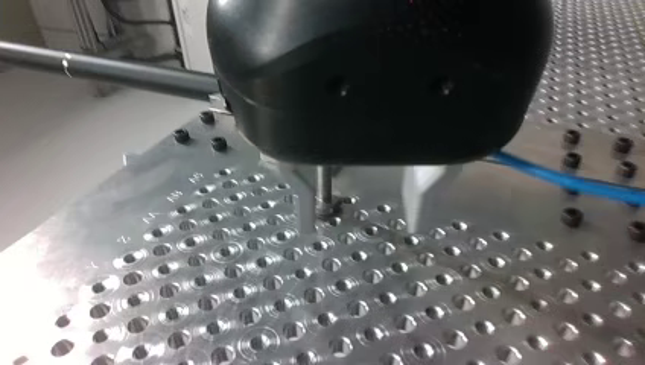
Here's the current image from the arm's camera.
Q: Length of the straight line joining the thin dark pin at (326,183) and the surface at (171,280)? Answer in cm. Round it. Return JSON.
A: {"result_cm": 9}
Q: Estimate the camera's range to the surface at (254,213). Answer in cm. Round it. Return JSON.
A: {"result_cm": 25}
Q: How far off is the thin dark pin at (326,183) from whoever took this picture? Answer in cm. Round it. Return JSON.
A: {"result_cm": 24}
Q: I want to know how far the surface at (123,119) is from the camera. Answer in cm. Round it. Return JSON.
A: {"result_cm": 183}
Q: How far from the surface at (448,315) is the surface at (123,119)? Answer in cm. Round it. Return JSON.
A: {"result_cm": 188}
